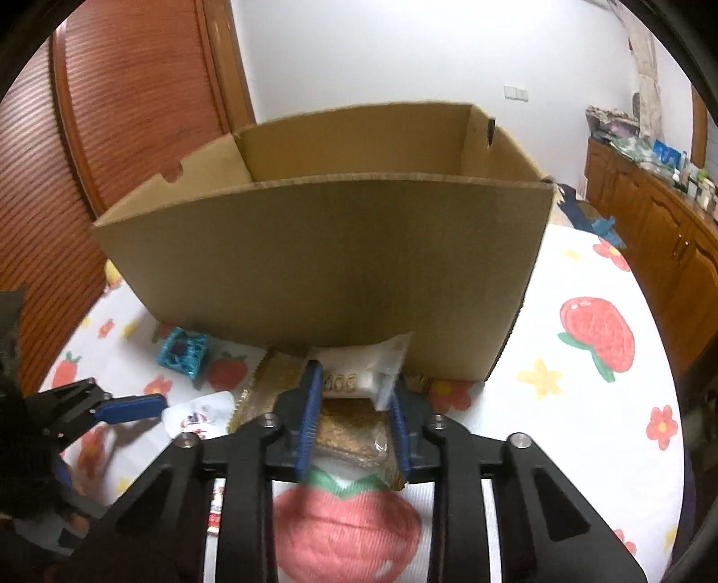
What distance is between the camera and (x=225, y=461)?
0.064 meters

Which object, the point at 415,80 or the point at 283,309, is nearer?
the point at 283,309

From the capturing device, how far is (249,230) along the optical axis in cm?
10.4

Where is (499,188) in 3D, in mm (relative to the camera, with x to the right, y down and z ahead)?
(41, -31, 65)

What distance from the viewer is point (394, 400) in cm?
9.8

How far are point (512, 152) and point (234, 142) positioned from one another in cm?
34.5

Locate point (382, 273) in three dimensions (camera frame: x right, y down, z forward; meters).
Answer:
(0.011, -0.009, 0.102)

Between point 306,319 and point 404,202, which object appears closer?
point 404,202

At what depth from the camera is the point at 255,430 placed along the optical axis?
7.3 cm

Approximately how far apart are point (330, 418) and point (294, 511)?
0.058m

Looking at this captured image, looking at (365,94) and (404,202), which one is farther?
(365,94)

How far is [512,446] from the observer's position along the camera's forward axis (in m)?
0.063

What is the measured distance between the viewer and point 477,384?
0.147 m

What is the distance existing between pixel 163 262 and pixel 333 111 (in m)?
0.242

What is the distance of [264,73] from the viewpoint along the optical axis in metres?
1.523

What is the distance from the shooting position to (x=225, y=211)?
0.099 meters

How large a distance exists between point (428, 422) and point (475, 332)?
51 mm
